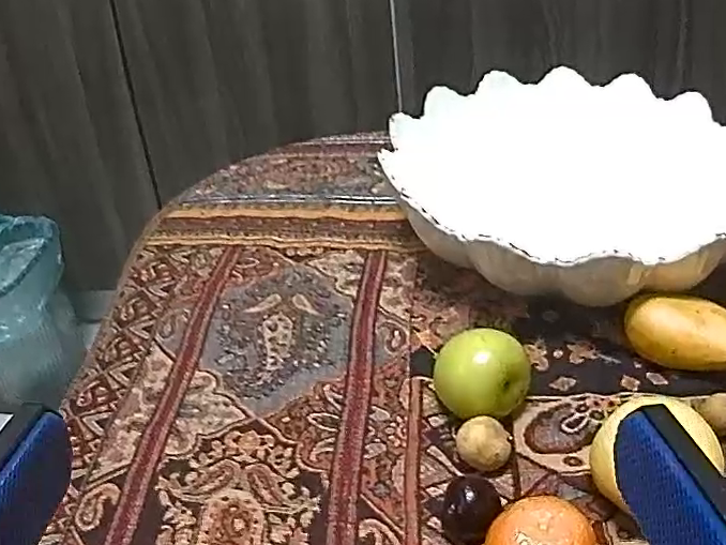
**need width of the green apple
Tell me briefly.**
It's about 4.8cm across.

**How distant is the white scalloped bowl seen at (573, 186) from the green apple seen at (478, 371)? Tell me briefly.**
Close to 25.1cm.

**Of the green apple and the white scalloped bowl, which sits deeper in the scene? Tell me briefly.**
The white scalloped bowl is further.

